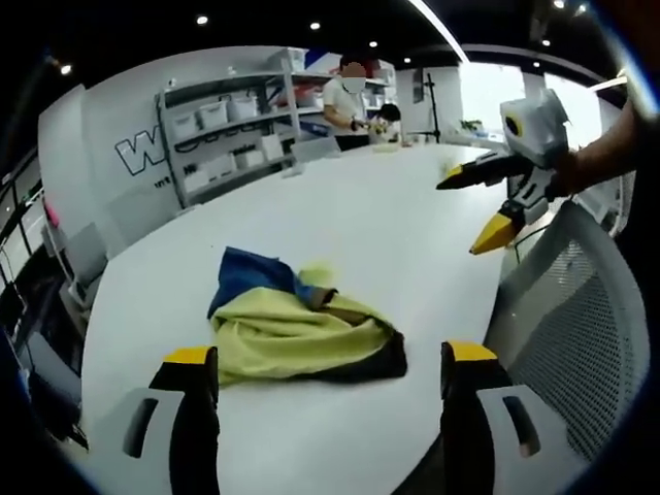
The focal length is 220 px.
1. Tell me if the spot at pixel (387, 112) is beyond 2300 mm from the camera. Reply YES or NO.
NO
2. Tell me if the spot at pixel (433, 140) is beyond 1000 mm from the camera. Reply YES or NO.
YES
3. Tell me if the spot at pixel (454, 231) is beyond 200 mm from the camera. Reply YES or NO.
YES
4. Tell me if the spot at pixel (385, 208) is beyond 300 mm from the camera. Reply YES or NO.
YES
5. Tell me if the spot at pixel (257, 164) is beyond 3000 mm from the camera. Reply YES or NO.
NO
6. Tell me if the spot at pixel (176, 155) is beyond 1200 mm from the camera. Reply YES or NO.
YES
